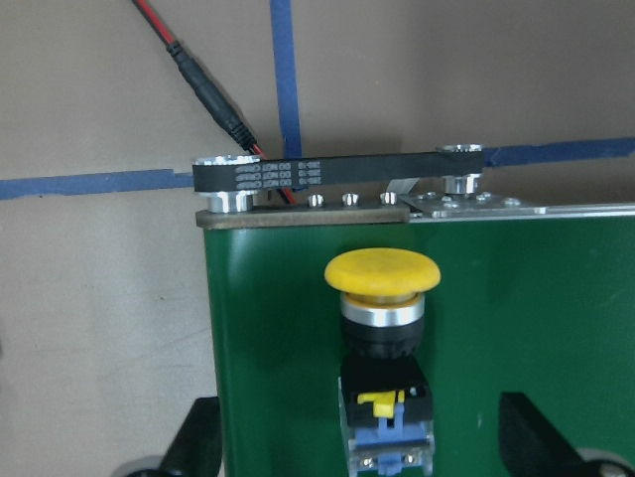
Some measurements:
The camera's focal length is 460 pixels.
At its longest, the yellow-capped button at 364,272 measures roughly 4.3 cm.
From the viewpoint of this photo, the yellow-capped button at 364,272 is 16.3 cm away.
